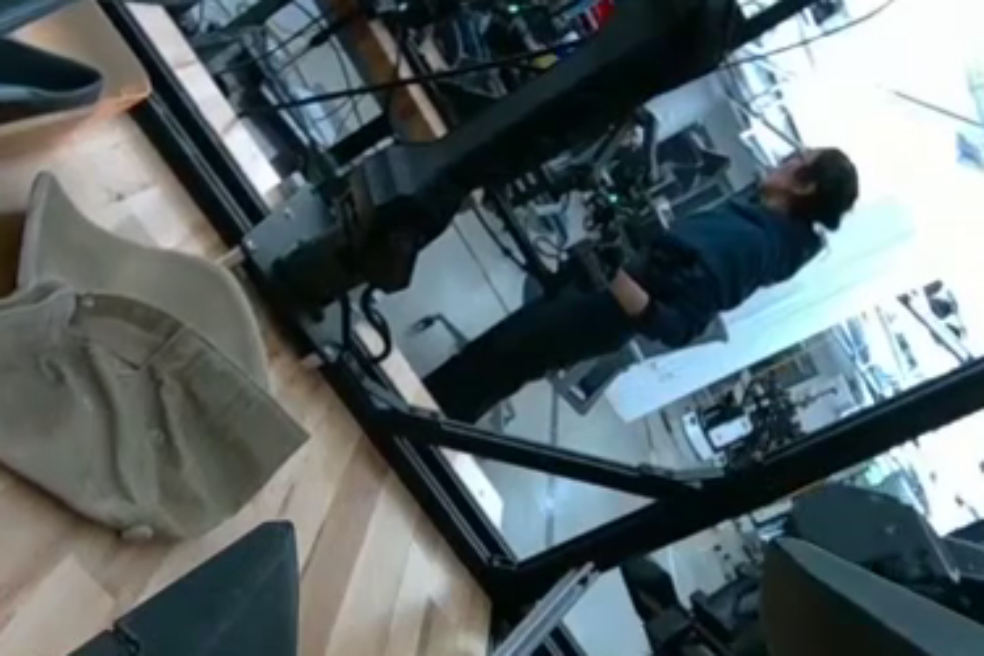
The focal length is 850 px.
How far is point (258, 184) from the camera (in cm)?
77.5
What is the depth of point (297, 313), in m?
0.72
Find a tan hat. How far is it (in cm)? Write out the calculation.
Position in the image: (116, 402)
Opposite edges: (0, 300), (276, 466)
Size in the image = sqrt((276 - 0)^2 + (466 - 300)^2) = 322 px
True size ≈ 16.7 cm
Depth = focal length * true size / size in the image = 850 * 16.7 / 322 = 44.1 cm
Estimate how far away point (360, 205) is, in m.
0.69
